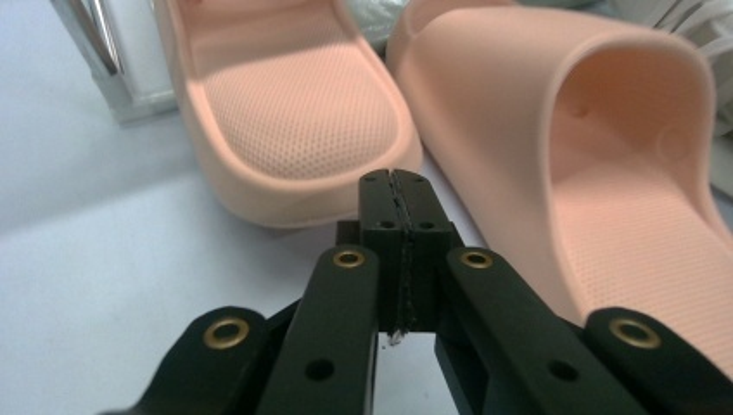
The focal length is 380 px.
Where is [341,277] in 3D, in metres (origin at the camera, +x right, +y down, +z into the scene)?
(-0.005, 0.013, 0.071)

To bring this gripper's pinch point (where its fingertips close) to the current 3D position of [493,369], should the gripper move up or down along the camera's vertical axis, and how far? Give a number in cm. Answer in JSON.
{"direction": "down", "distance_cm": 2.3}

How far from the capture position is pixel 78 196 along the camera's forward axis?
16.8 cm

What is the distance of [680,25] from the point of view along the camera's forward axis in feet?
0.661

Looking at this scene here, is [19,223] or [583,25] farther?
[19,223]

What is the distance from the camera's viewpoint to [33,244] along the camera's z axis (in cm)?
15.4

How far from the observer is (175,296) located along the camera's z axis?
0.490ft

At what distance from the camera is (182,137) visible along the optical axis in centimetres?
19.0

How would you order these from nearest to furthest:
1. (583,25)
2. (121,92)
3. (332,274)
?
(332,274), (583,25), (121,92)

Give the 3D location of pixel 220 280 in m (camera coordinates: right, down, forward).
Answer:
(-0.060, 0.030, 0.154)

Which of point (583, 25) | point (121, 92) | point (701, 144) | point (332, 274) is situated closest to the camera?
point (332, 274)

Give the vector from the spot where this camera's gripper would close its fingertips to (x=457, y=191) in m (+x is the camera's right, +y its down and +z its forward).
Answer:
(0.035, -0.010, 0.074)

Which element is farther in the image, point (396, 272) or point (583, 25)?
point (583, 25)

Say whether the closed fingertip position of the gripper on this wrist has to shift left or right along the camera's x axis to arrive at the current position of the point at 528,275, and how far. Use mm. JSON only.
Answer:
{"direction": "right", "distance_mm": 54}

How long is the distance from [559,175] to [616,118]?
41 millimetres

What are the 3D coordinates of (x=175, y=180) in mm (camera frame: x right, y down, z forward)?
(-90, -13, 177)

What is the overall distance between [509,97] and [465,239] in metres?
0.067

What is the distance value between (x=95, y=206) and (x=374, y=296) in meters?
0.159

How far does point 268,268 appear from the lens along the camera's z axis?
0.522 feet

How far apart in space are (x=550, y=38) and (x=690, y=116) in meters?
0.073

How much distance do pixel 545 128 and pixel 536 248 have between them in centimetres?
4.5

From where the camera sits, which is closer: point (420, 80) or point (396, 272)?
point (396, 272)

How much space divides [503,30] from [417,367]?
0.138 metres

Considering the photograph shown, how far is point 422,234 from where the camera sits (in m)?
0.081

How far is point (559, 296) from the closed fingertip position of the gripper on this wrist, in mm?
72

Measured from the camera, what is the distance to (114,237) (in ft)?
0.523

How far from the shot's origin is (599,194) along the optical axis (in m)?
0.171
